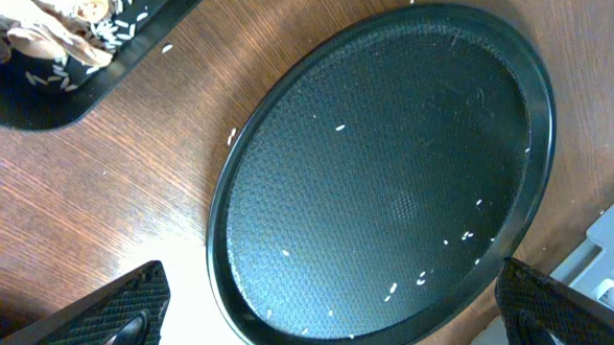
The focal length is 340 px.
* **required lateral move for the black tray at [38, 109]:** Left.
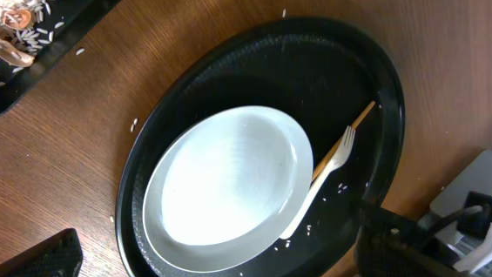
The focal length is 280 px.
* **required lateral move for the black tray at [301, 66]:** Right.
